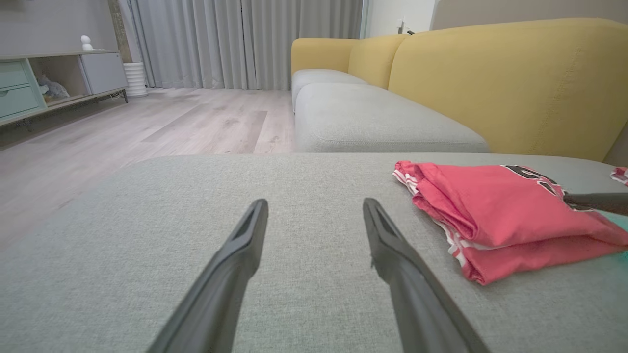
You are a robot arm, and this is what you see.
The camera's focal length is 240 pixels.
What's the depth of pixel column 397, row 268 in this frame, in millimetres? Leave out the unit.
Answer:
73
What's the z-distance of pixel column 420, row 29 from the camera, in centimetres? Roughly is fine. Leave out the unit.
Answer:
171
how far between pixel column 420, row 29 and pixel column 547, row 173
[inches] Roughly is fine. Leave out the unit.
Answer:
70
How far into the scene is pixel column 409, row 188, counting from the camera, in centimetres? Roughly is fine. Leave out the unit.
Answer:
30
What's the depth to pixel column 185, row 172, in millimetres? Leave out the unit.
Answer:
361
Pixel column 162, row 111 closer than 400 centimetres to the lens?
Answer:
yes
